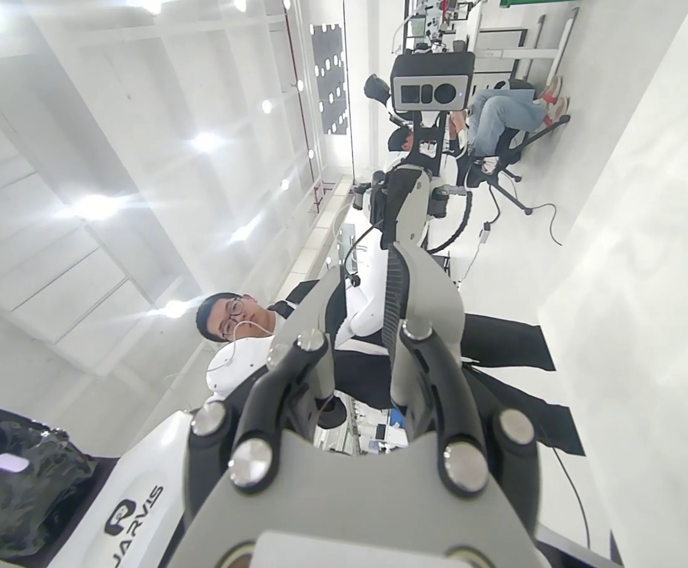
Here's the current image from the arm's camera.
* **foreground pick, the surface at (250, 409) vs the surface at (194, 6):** surface at (250, 409)
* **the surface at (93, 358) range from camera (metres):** 3.1
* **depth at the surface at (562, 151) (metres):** 1.7
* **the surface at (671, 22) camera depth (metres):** 0.9
